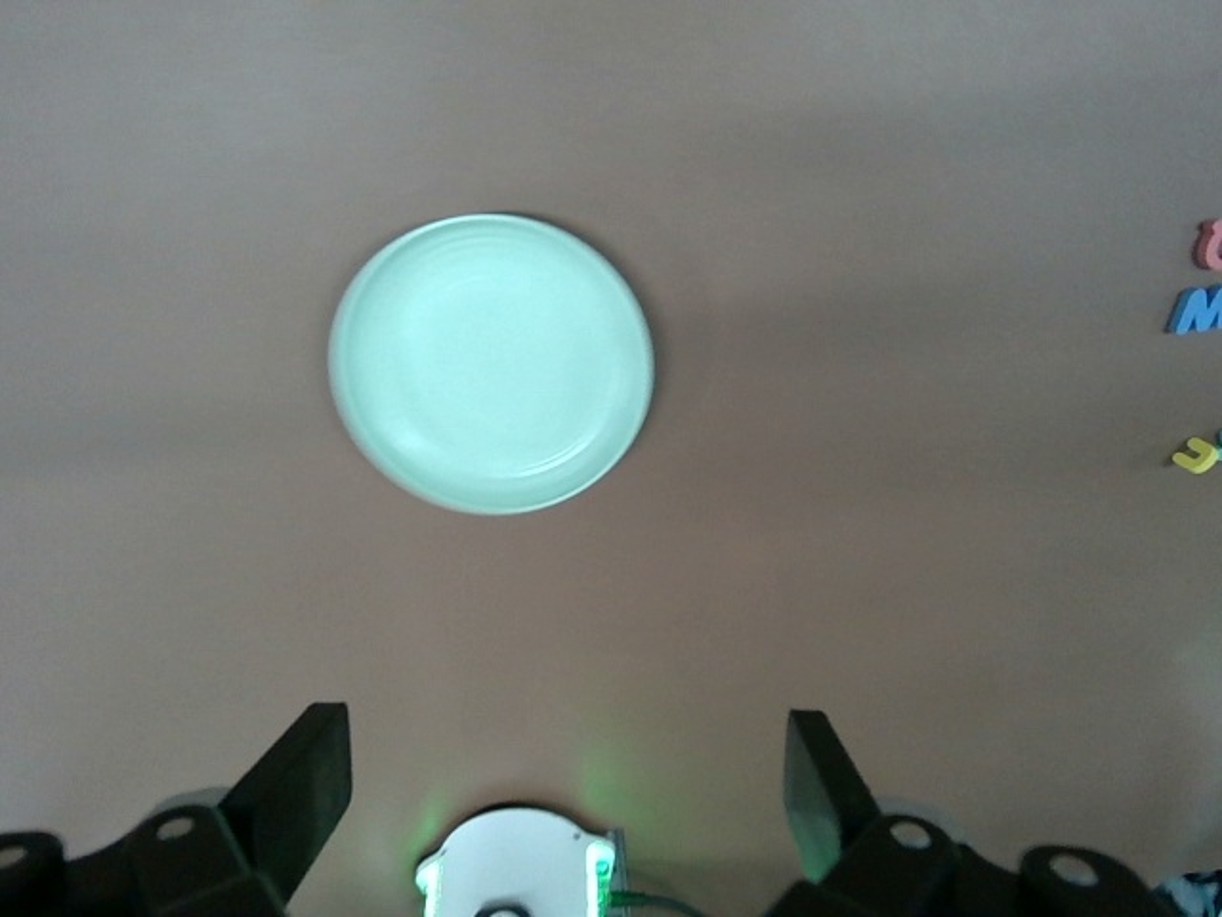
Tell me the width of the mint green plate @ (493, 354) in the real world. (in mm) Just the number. 201
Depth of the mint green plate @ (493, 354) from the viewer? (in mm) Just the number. 487
